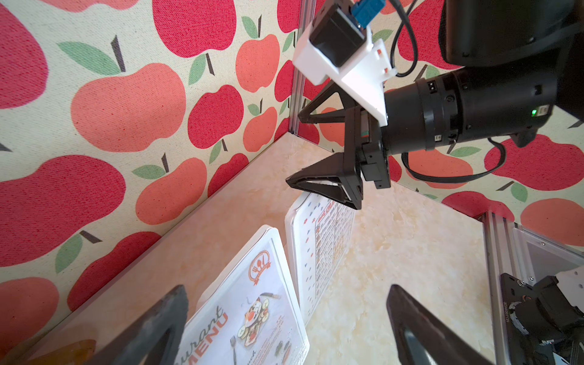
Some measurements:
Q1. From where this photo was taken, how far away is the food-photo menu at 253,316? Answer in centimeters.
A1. Its depth is about 20.5 cm.

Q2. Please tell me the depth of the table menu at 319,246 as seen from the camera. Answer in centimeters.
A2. 30.9 cm from the camera.

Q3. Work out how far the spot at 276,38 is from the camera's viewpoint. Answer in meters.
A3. Approximately 0.592 m.

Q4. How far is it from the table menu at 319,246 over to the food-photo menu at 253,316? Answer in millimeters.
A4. Straight line: 136 mm.

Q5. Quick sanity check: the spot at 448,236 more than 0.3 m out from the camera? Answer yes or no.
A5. Yes

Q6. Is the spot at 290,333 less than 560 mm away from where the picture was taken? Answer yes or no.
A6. Yes

